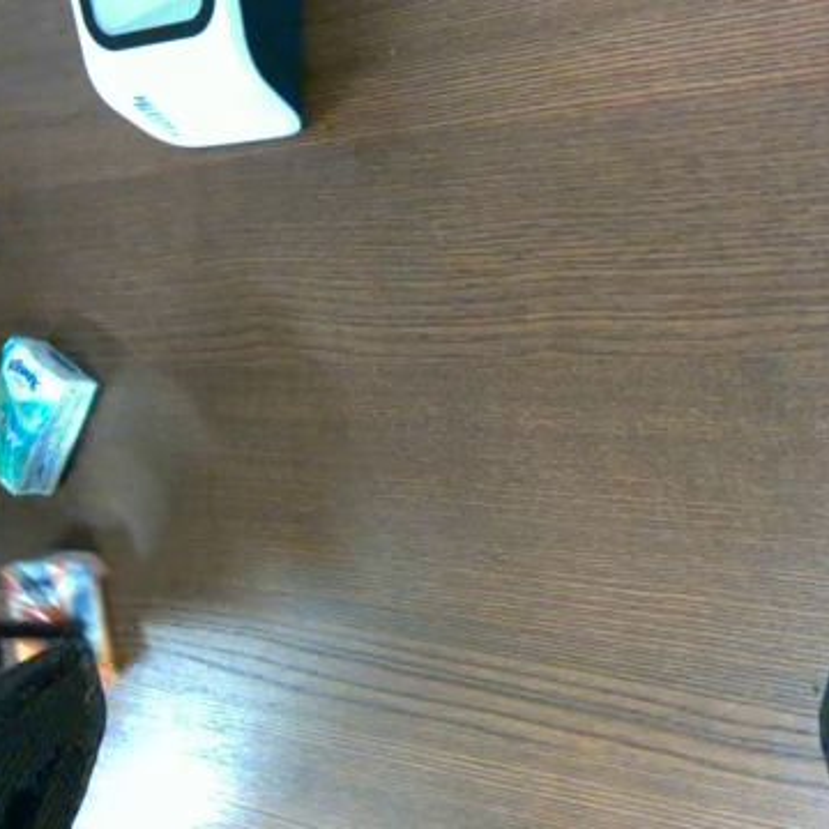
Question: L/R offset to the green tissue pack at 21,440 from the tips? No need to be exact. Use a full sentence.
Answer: Seen from the wrist camera, the green tissue pack at 21,440 is offset from the fingertips by 24 centimeters left.

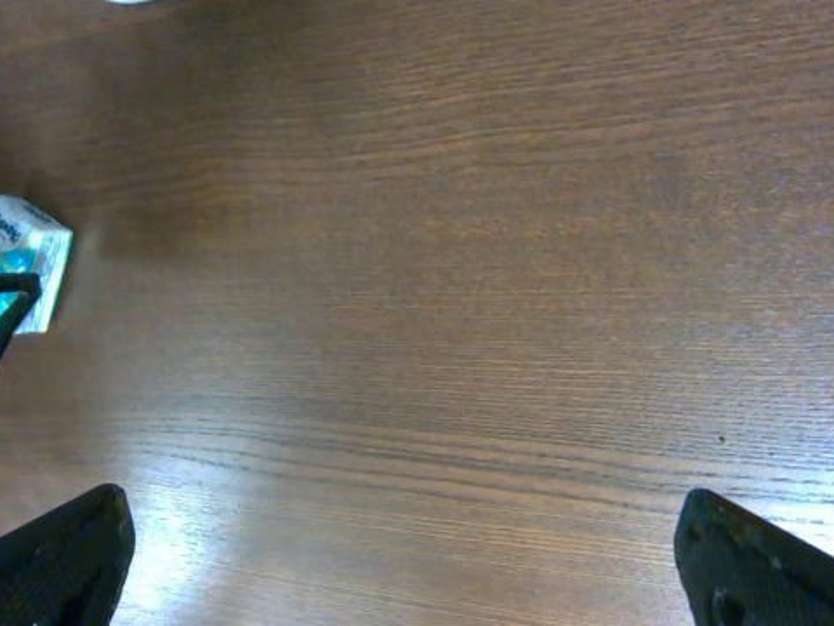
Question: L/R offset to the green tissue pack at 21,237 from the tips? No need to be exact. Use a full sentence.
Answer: Seen from the wrist camera, the green tissue pack at 21,237 is offset from the fingertips by 23 centimeters left.

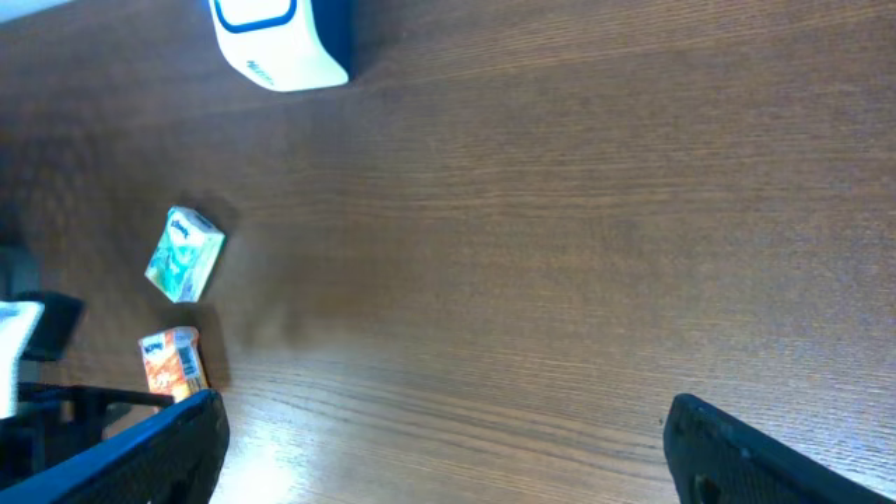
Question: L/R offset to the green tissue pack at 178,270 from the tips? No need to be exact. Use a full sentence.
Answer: Seen from the wrist camera, the green tissue pack at 178,270 is offset from the fingertips by 24 centimeters left.

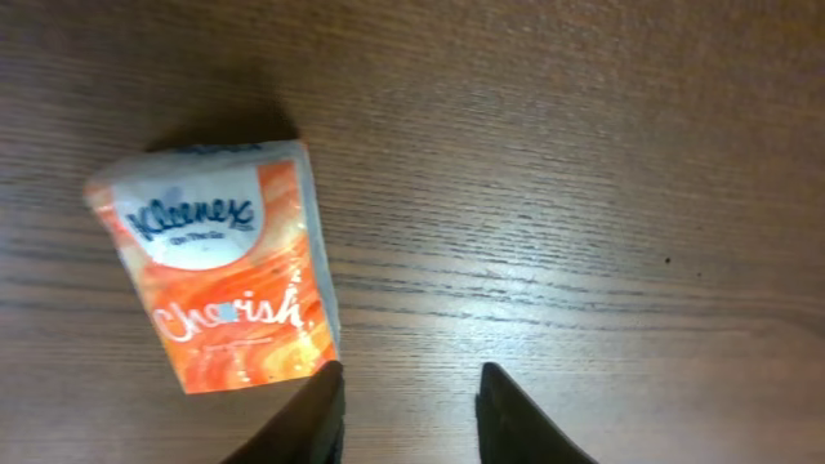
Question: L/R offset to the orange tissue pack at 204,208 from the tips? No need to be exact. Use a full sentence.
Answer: Seen from the wrist camera, the orange tissue pack at 204,208 is offset from the fingertips by 5 centimeters left.

